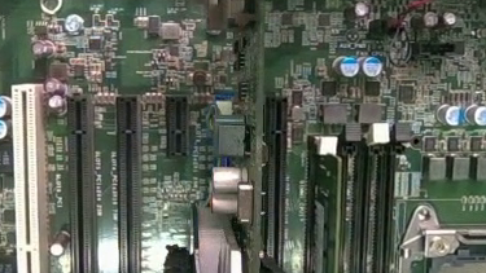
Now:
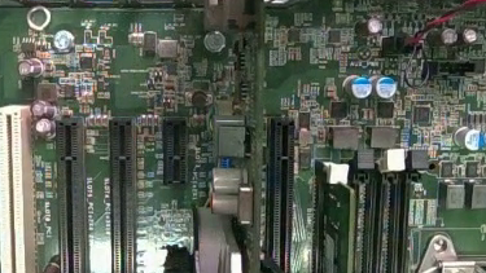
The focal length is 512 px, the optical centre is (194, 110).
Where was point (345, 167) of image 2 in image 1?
[334, 139]
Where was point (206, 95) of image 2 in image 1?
[206, 74]
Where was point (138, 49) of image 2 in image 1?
[142, 32]
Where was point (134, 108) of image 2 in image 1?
[139, 86]
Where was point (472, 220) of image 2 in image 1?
[453, 192]
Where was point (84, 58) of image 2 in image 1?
[93, 40]
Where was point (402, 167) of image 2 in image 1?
[387, 139]
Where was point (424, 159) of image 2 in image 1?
[408, 133]
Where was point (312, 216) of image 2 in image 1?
[305, 187]
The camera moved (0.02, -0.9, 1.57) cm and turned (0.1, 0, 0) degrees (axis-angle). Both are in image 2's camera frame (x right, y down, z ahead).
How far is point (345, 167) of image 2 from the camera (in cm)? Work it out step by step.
Match in image 1: (334, 139)
Lens distortion: small
With the camera's turn undone = (334, 139) rotated by (-0.1, 0, 0) degrees = (334, 140)
Disparity in y = 140 - 167 = -27 px
Pixels from centre = 140 - 110 = 30 px
Depth = (focal length · move down - pixels from centre · move ahead) / disparity = (512 · (-0.9) - 30 · 1.57) / (-27) = (-460.8 - 47.1) / (-27) = -507.9 / (-27) = 18.8 cm
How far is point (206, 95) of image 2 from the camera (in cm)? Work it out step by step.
Match in image 1: (206, 74)
Lens distortion: small
With the camera's turn undone = (206, 74) rotated by (-0.1, 0, 0) degrees = (206, 75)
Disparity in y = 75 - 95 = -20 px
Pixels from centre = 75 - 110 = -35 px
Depth = (focal length · move down - pixels from centre · move ahead) / disparity = (512 · (-0.9) - (-35) · 1.57) / (-20) = (-460.8 - (-54.95)) / (-20) = -405.85 / (-20) = 20.3 cm
